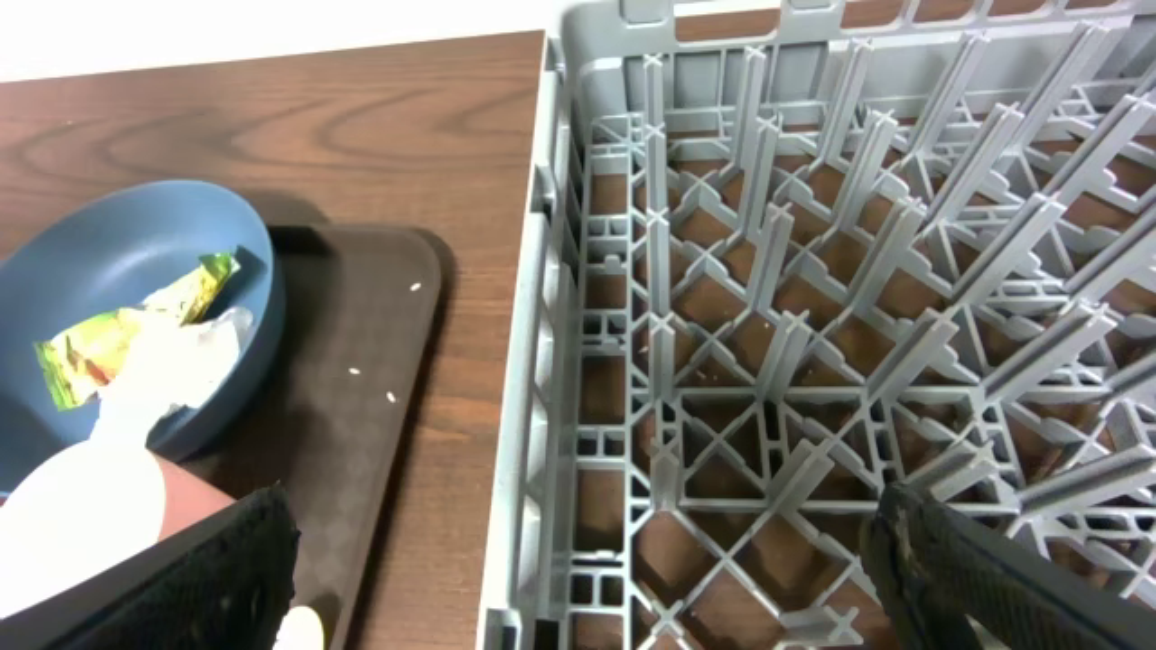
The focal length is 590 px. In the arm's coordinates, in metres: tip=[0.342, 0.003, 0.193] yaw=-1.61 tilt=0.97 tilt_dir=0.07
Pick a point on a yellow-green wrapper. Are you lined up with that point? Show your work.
Yellow-green wrapper: pixel (82, 354)
Spot straight below the gripper: (637, 621)
Offset right in the image ≈ -0.320 m
Offset up in the image ≈ 0.137 m
Image right, in the arm's axes = (cos(yaw), sin(yaw)) = (cos(-1.61), sin(-1.61)) = (-0.039, -0.999)
Image up, in the arm's axes = (-sin(yaw), cos(yaw)) = (0.999, -0.039)
Move = offset right × image right + offset up × image up = -0.320 × (-0.039, -0.999) + 0.137 × (0.999, -0.039) = (0.149, 0.314) m
Target = tip + move = (0.342, 0.003) + (0.149, 0.314) = (0.491, 0.317) m
Distance to move = √(0.149² + 0.314²) = 0.348 m
Lined up (within 0.02 m)? 0.348 ≥ 0.02, so no
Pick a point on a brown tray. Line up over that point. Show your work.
Brown tray: pixel (311, 441)
Spot straight below the gripper: (637, 621)
Offset right in the image ≈ -0.180 m
Offset up in the image ≈ 0.090 m
Image right, in the arm's axes = (cos(yaw), sin(yaw)) = (cos(-1.61), sin(-1.61)) = (-0.039, -0.999)
Image up, in the arm's axes = (-sin(yaw), cos(yaw)) = (0.999, -0.039)
Move = offset right × image right + offset up × image up = -0.180 × (-0.039, -0.999) + 0.090 × (0.999, -0.039) = (0.097, 0.176) m
Target = tip + move = (0.342, 0.003) + (0.097, 0.176) = (0.439, 0.179) m
Distance to move = √(0.097² + 0.176²) = 0.201 m
Lined up already (within 0.02 m)? 0.201 ≥ 0.02, so no
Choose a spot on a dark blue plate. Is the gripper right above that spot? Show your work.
Dark blue plate: pixel (130, 242)
Spot straight below the gripper: (637, 621)
Offset right in the image ≈ -0.327 m
Offset up in the image ≈ 0.222 m
Image right, in the arm's axes = (cos(yaw), sin(yaw)) = (cos(-1.61), sin(-1.61)) = (-0.039, -0.999)
Image up, in the arm's axes = (-sin(yaw), cos(yaw)) = (0.999, -0.039)
Move = offset right × image right + offset up × image up = -0.327 × (-0.039, -0.999) + 0.222 × (0.999, -0.039) = (0.235, 0.318) m
Target = tip + move = (0.342, 0.003) + (0.235, 0.318) = (0.577, 0.321) m
Distance to move = √(0.235² + 0.318²) = 0.395 m
Lined up (within 0.02 m)? 0.395 ≥ 0.02, so no
